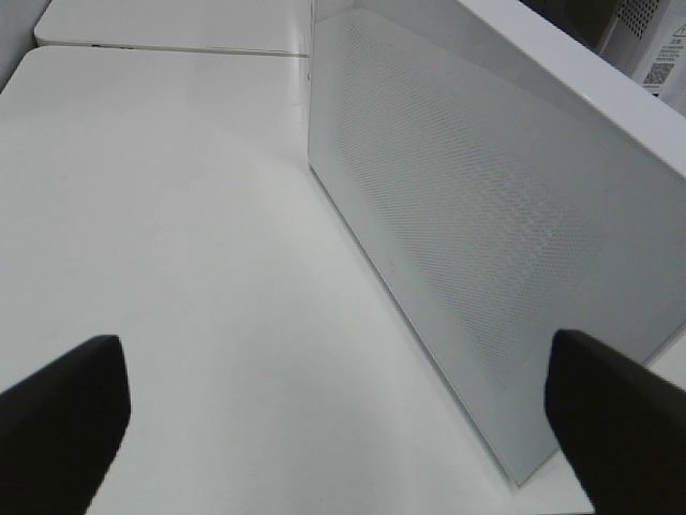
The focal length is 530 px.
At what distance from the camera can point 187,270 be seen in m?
0.45

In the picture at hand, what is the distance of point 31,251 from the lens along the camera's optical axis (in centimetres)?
44.8

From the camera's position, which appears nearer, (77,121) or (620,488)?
(620,488)

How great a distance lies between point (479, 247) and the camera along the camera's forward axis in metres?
0.31

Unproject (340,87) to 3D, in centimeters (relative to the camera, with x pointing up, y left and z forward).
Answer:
(11.5, 0.1, 41.7)

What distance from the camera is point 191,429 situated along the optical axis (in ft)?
1.18

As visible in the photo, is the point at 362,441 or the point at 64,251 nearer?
the point at 362,441

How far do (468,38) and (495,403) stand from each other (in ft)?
0.73

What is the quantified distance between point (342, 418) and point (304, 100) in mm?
379

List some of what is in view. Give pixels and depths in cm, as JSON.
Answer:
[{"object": "open door", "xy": [472, 214], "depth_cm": 30.5}]

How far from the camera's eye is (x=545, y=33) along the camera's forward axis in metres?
0.25

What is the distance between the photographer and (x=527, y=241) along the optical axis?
0.883 feet

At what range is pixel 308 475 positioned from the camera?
34.5cm

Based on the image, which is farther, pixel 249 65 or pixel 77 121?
pixel 249 65

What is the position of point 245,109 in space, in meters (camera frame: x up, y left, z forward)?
(0.140, 0.107, 0.598)

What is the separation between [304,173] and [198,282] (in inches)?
6.38

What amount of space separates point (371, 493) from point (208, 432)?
11.5 cm

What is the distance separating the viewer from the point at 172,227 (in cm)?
47.5
